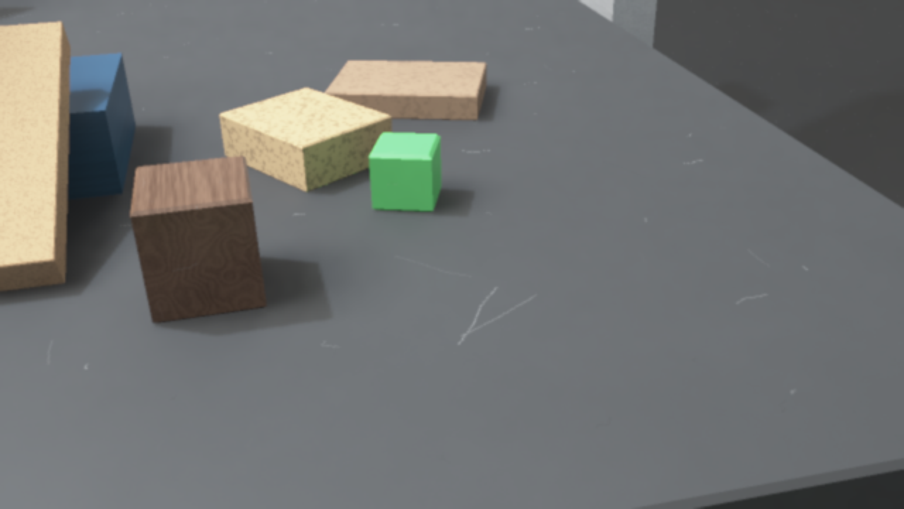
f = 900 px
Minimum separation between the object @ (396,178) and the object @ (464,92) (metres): 0.09
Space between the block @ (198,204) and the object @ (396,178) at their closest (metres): 0.06
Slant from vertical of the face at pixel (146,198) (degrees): 90
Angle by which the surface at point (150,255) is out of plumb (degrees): 0
